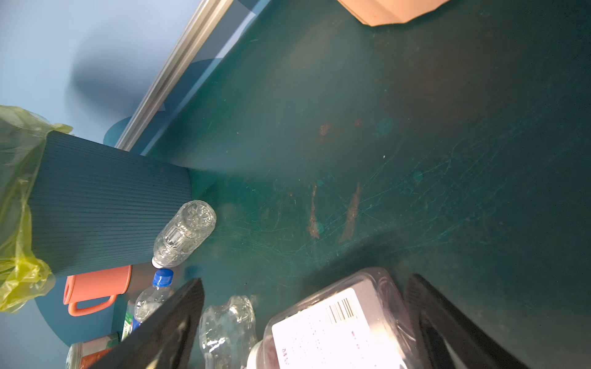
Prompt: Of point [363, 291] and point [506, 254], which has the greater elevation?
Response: point [363, 291]

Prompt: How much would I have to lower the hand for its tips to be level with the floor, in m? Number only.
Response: 0.114

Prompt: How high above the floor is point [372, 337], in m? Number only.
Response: 0.040

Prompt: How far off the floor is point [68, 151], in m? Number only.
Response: 0.188

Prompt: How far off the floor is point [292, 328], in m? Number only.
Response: 0.040

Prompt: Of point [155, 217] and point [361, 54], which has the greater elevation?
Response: point [155, 217]

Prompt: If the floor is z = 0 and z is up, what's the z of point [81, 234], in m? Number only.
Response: 0.152

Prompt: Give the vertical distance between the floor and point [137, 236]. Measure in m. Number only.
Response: 0.082

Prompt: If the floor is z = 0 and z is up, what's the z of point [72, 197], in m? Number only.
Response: 0.172

